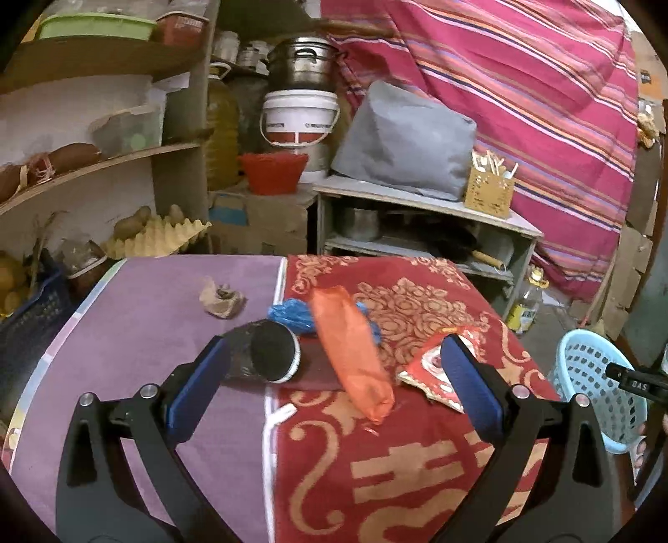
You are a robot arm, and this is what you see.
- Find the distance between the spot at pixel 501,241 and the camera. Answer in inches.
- It's about 30.5 inches away.
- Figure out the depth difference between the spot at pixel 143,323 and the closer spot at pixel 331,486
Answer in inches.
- Looks like 5.2 inches.
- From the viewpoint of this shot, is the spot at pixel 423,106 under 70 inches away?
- Yes
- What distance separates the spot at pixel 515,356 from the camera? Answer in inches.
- I'd say 10.6 inches.
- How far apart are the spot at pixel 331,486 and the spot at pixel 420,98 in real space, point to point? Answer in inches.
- They're about 37.8 inches apart.
